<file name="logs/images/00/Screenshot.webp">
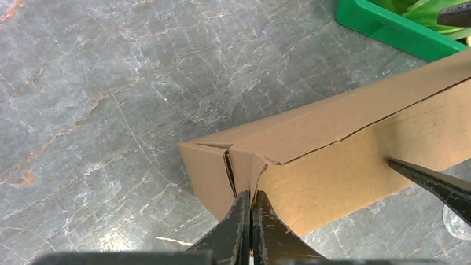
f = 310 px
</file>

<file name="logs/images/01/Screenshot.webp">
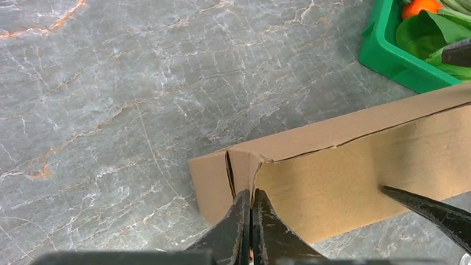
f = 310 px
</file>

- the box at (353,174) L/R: Right.
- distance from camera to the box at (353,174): 18.2 cm.
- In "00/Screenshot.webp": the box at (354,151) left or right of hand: Right.
